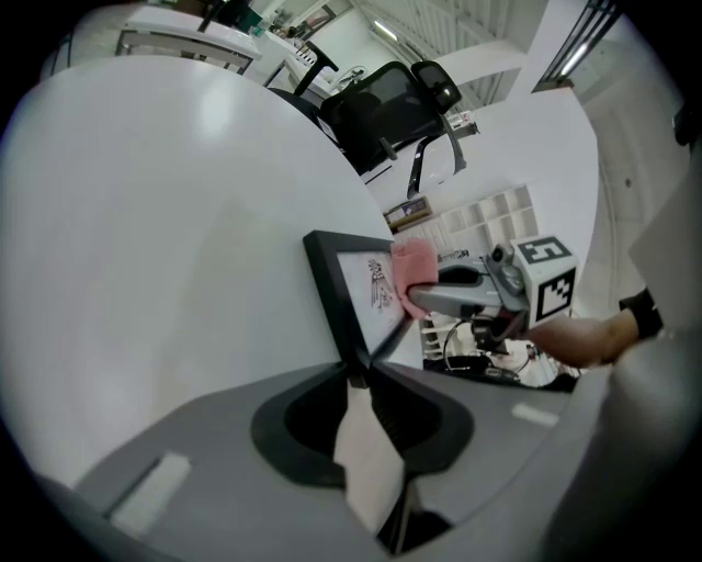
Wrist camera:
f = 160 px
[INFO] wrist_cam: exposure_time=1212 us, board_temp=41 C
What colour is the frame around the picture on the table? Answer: Black
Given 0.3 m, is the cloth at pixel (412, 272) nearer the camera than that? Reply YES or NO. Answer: YES
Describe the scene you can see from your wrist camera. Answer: A white table fills much of the view, with a black picture frame near your gripper and another hand-held gripper pressing a pink cloth against it. Behind the table are a black office chair, white shelves and other desks in a bright room.
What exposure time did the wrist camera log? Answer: 1212 us
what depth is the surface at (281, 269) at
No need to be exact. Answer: 0.10 m
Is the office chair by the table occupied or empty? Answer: The office chair is empty.
